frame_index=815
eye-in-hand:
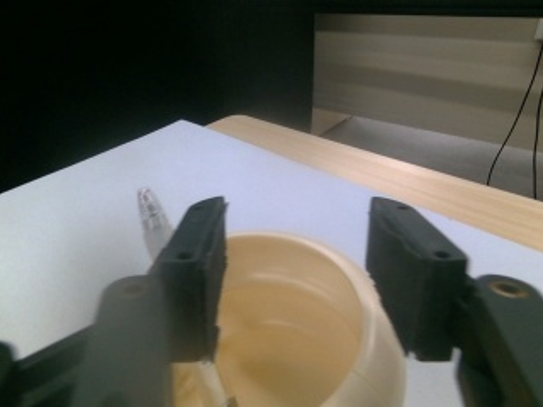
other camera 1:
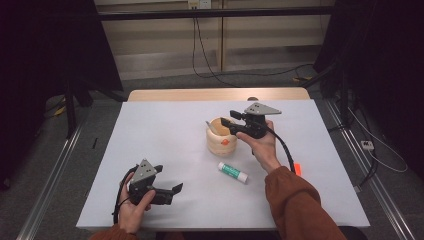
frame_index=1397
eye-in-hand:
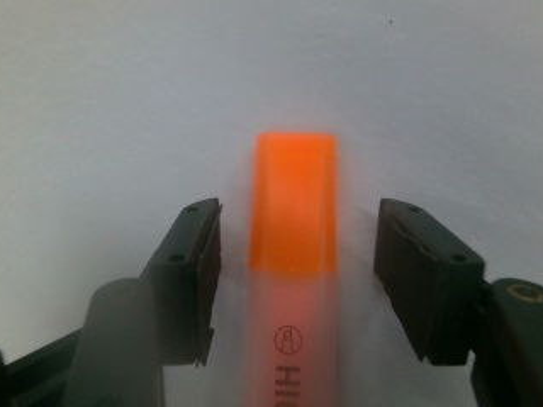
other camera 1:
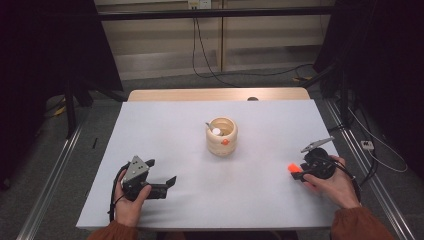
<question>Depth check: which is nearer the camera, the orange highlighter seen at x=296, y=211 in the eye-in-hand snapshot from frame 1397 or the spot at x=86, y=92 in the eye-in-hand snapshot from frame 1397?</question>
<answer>The orange highlighter seen at x=296, y=211 in the eye-in-hand snapshot from frame 1397.</answer>
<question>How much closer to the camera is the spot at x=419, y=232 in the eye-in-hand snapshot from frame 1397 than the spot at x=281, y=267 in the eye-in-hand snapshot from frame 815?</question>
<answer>7.7 cm.</answer>
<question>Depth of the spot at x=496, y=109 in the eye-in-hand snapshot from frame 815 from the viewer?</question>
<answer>120.1 cm.</answer>
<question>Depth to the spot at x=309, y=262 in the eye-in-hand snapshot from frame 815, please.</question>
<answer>14.6 cm.</answer>
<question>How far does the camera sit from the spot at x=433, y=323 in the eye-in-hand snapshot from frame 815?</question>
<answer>7.3 cm.</answer>
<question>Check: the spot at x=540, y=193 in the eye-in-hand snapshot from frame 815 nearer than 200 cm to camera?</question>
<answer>Yes.</answer>
